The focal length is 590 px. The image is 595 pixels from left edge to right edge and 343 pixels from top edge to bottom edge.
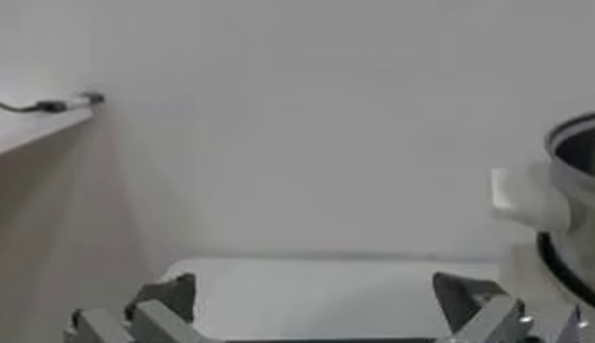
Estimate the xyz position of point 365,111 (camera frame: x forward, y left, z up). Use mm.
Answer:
(703, -80, 72)

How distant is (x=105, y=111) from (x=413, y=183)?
0.41 metres

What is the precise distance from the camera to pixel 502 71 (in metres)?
0.66

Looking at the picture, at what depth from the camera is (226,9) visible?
70.4cm

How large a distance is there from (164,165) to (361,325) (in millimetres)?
339

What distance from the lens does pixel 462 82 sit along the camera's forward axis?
67.0 centimetres

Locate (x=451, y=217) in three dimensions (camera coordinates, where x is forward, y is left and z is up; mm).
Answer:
(720, -185, -55)

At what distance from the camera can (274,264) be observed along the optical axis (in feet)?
2.48

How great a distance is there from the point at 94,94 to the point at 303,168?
292 mm

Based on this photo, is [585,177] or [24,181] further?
[24,181]

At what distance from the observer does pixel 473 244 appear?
725mm

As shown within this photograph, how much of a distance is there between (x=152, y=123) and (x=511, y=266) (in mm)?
503

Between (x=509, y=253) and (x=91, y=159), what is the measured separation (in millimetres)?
577

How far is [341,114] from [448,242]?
8.00 inches

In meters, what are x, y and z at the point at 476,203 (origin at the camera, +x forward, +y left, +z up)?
(0.708, -0.212, -0.037)

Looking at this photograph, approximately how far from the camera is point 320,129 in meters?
0.72

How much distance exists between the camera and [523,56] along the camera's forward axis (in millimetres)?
648

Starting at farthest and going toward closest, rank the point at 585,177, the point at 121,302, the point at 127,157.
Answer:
the point at 121,302 > the point at 127,157 > the point at 585,177

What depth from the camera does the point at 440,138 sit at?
0.69 meters

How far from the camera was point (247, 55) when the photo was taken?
0.71 metres

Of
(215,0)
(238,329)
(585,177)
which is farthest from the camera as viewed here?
(215,0)

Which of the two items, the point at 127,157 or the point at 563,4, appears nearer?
the point at 563,4

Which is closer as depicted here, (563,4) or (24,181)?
(563,4)
